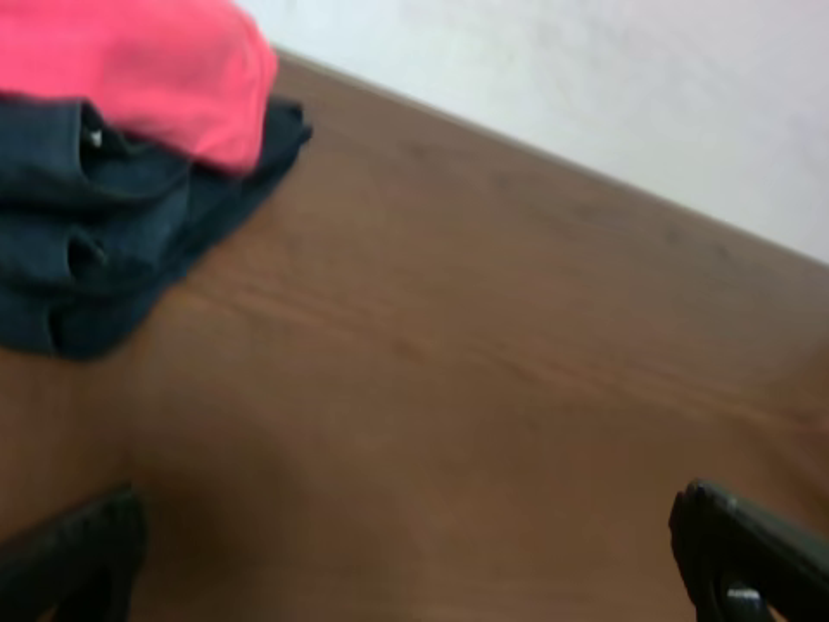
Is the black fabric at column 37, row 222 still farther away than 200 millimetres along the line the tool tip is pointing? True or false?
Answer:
false
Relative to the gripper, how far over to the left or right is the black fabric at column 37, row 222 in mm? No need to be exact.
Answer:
left: 151 millimetres
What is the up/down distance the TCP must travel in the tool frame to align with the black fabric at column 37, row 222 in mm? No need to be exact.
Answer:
up: 6 millimetres
